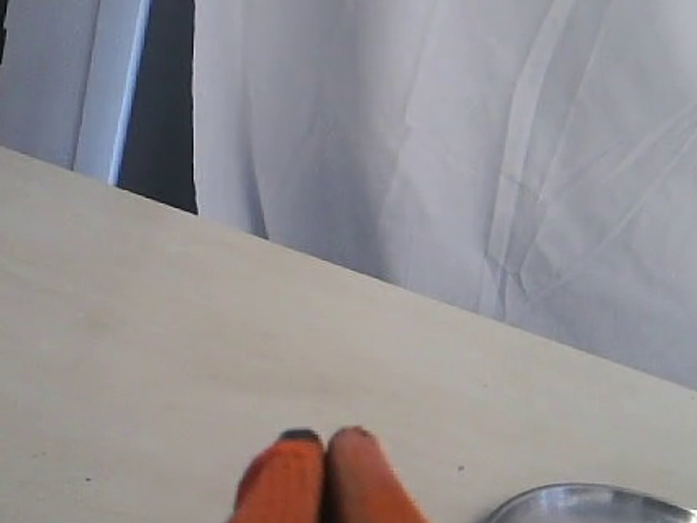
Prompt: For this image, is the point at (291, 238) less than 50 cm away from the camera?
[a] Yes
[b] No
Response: [b] No

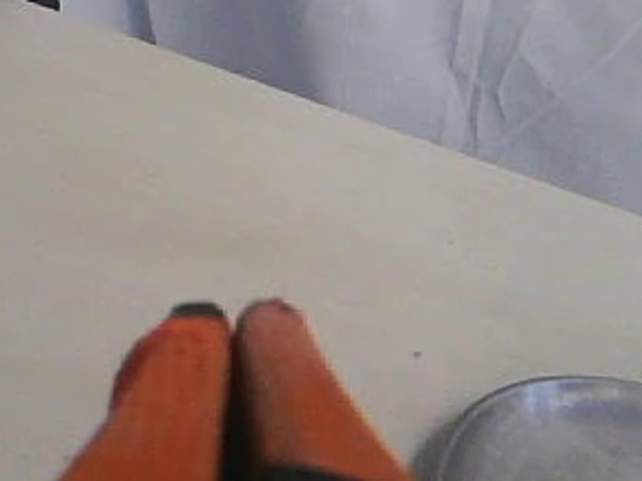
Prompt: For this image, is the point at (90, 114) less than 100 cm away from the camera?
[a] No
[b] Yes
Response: [b] Yes

